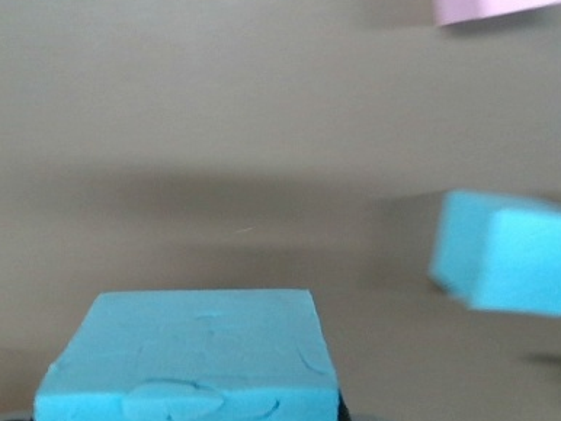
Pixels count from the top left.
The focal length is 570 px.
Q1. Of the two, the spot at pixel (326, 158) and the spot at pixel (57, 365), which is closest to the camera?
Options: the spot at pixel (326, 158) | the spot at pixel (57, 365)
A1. the spot at pixel (57, 365)

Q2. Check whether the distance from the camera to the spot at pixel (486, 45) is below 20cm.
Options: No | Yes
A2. No

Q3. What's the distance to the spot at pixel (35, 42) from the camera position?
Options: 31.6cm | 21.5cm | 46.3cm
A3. 31.6cm

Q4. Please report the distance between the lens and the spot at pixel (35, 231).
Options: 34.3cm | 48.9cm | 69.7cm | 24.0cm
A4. 34.3cm

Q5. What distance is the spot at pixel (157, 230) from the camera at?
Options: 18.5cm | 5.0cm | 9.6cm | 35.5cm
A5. 35.5cm

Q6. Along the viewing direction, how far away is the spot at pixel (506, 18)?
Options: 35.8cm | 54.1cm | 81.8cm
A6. 35.8cm

